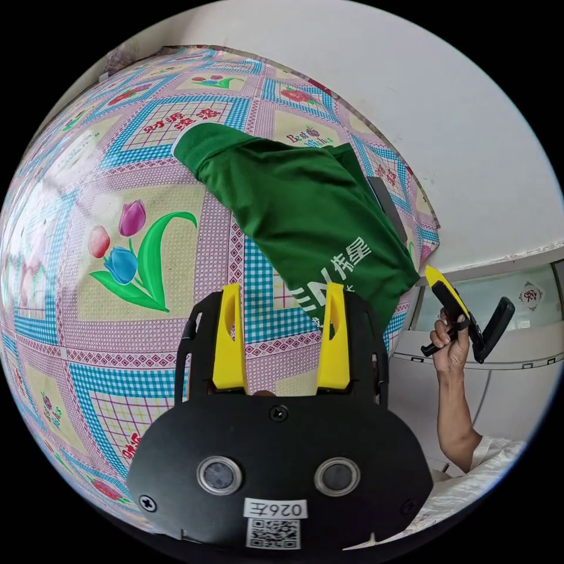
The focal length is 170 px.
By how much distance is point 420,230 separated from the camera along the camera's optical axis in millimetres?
468

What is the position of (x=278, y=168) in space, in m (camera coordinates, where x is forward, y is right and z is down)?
(0.209, -0.007, -0.177)

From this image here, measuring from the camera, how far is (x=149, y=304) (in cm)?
15.4

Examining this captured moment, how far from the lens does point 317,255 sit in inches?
9.43

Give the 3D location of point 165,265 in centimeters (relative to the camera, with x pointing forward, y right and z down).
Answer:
(16.7, -14.0, -2.6)

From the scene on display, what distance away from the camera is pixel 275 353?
21.0 centimetres

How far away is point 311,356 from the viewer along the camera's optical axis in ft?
0.760

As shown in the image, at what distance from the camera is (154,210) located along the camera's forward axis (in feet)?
0.538

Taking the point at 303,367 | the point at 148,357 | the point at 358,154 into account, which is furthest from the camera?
the point at 358,154

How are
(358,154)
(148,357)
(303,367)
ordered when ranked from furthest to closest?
(358,154) → (303,367) → (148,357)

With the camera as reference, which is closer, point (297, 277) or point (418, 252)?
point (297, 277)

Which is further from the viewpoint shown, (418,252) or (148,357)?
(418,252)

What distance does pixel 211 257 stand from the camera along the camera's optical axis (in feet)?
0.626

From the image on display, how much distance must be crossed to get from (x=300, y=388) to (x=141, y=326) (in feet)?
0.756

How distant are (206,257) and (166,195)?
0.367ft

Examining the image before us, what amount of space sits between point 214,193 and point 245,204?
0.152ft

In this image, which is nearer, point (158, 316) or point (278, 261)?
point (158, 316)

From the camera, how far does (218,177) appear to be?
0.553 feet

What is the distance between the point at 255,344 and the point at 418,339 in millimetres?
2005

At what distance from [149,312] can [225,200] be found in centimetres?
16.2

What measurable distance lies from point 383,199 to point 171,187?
18.62 inches

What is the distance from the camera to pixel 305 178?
228 mm

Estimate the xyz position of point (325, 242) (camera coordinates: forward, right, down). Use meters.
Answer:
(0.241, 0.063, -0.067)
